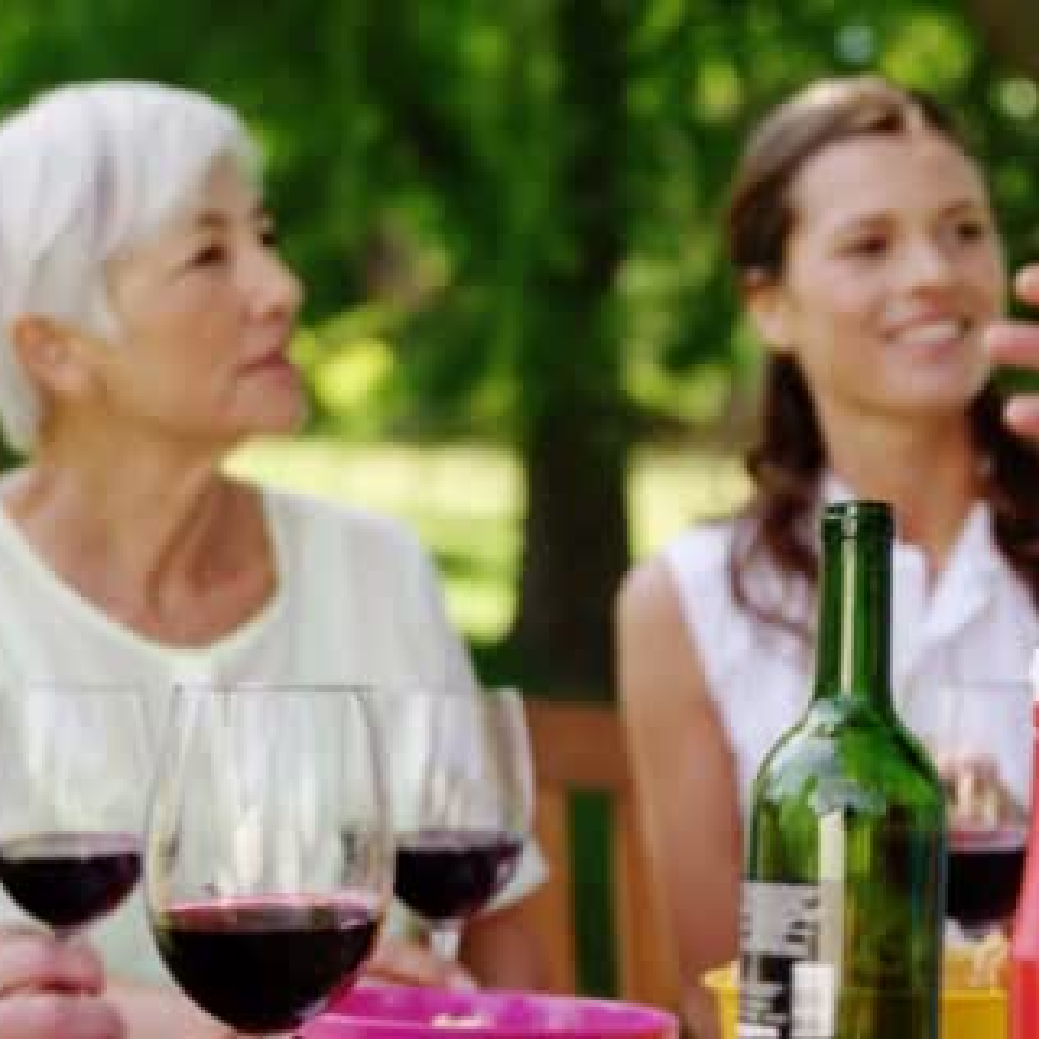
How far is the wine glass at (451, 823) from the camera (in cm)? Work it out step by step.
Endpoints: (434, 689), (451, 959)
Real size ~ 20.5 cm
Apparent size = sqrt((451 - 434)**2 + (959 - 689)**2) = 271 px
Focal length ~ 2850 px
Distance = focal length * real size / apparent size = 2850 * 20.5 / 271 = 215.6 cm
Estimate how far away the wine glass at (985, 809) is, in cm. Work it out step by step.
Endpoints: (973, 683), (989, 934)
Real size ~ 17.7 cm
Apparent size = sqrt((989 - 973)**2 + (934 - 683)**2) = 252 px
Distance = focal length * real size / apparent size = 2850 * 17.7 / 252 = 200.2 cm
